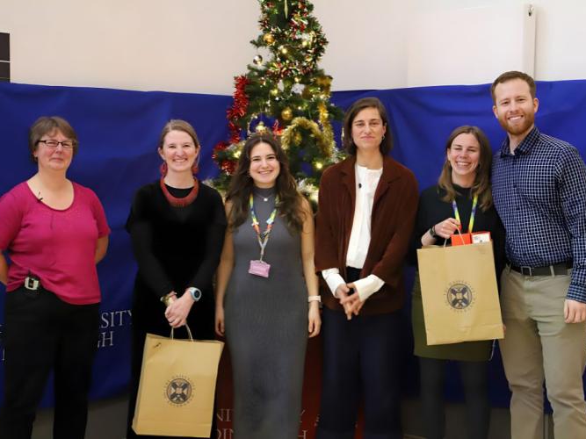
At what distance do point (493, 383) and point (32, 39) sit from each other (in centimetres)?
330

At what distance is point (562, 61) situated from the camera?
364 centimetres

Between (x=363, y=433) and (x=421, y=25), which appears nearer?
(x=363, y=433)

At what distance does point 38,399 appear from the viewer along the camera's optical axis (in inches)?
109

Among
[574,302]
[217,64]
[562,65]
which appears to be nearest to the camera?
[574,302]

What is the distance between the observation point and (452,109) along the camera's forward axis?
12.3 feet

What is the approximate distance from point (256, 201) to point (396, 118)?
137 cm

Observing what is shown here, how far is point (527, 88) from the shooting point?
9.12 ft

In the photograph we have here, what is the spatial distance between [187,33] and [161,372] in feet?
8.23

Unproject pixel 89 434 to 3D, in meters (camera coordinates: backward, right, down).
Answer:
(-3.73, -1.21, 1.27)

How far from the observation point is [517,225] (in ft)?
9.00

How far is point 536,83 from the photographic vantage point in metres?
3.47

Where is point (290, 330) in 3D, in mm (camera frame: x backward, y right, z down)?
(-2893, -12, 509)

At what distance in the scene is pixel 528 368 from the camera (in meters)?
2.79

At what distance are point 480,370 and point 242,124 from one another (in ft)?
6.13

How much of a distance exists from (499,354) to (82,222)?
237 cm

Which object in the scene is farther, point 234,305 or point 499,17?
point 499,17

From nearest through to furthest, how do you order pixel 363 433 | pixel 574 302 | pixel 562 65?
1. pixel 574 302
2. pixel 363 433
3. pixel 562 65

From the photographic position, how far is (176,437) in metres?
2.94

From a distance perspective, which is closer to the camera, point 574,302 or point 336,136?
point 574,302

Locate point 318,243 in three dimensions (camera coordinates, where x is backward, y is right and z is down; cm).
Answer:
(-291, 12, 11)

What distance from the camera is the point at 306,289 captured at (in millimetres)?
2958

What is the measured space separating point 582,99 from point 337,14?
1843 mm
